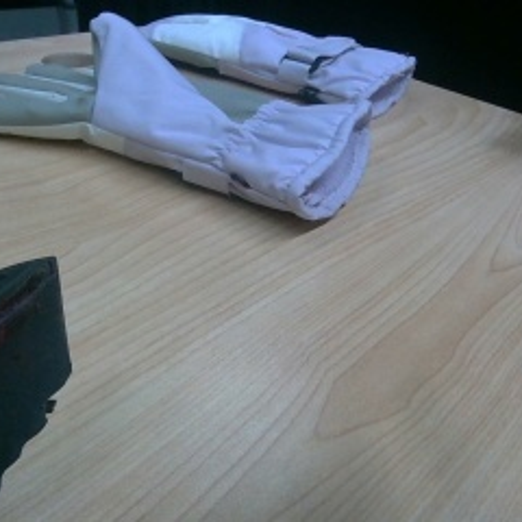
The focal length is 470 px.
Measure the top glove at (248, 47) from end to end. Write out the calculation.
Physical span ≈ 22.8 cm
Edge pixels: (152, 23), (405, 88)
Span in the image = sqrt((405 - 152)^2 + (88 - 23)^2) = 261 px
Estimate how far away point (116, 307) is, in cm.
17.9
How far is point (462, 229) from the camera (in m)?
0.243
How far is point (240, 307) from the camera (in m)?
0.184
